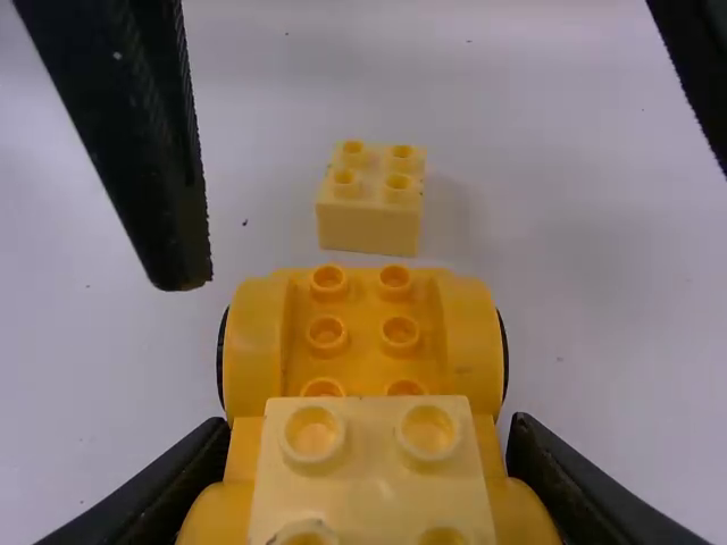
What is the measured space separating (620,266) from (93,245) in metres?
0.178

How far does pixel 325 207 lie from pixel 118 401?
0.254ft

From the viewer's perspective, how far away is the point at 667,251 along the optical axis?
0.151 m

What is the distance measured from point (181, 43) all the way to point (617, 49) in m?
0.278

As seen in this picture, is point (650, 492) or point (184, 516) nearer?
point (184, 516)

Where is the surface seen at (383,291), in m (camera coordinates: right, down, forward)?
(0.004, 0.003, 0.104)

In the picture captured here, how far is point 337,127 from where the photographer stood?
20.1cm

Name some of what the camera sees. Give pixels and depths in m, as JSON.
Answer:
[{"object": "yellow block car", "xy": [364, 346], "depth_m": 0.096}, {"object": "light yellow block", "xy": [369, 223], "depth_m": 0.139}]

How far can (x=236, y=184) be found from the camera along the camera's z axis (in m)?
0.173

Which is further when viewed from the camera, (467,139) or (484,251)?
(467,139)

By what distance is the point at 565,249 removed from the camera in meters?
0.151

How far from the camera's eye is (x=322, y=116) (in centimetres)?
20.7

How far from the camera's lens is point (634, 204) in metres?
0.167

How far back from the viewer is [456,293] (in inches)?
3.73

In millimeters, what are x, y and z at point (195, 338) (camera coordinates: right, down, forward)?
(-48, 17, 127)

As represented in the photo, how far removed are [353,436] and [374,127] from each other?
0.164 m

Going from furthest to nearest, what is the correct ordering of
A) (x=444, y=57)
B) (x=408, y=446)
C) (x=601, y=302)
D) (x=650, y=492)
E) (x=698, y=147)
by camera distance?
(x=444, y=57) > (x=698, y=147) > (x=601, y=302) > (x=650, y=492) > (x=408, y=446)

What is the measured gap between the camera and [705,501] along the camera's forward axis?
0.099 m
